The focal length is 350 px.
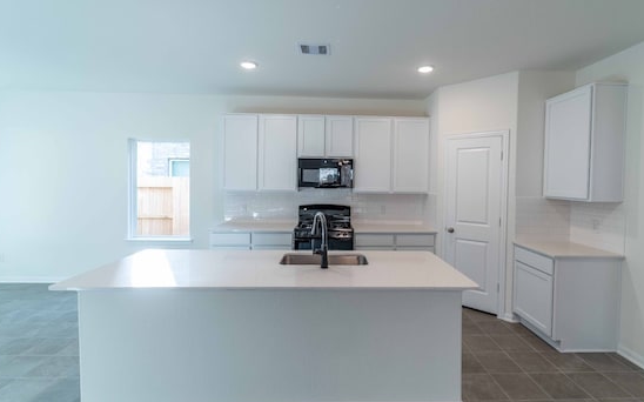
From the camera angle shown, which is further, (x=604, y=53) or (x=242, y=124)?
(x=242, y=124)

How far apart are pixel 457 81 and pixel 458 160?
871 mm

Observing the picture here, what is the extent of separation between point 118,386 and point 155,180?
129 inches

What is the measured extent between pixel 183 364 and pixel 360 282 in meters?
1.15

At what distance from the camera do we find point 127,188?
189 inches

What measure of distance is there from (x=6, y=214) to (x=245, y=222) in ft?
10.5

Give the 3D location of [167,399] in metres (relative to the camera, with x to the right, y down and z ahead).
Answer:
(-0.90, 1.16, 2.09)

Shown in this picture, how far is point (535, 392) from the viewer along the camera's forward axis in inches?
90.4

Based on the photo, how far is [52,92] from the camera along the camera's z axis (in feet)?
15.4

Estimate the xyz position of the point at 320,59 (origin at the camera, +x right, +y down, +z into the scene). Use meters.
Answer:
(-0.01, -1.31, 3.18)

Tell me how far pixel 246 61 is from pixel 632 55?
3344mm

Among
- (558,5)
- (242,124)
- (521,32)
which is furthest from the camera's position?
(242,124)

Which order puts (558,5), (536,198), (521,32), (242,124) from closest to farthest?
(558,5) < (521,32) < (536,198) < (242,124)

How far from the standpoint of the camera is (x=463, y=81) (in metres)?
3.75

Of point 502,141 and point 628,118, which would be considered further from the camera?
point 502,141

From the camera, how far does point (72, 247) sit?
481 cm

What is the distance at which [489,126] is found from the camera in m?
3.59

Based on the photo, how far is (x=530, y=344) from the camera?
9.79 feet

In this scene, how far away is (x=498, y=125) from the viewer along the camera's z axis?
351cm

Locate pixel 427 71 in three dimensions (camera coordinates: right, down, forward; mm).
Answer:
(1063, -1310, 3423)

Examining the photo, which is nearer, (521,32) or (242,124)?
(521,32)

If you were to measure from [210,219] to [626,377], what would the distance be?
14.8 feet

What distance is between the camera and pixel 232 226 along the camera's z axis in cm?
421
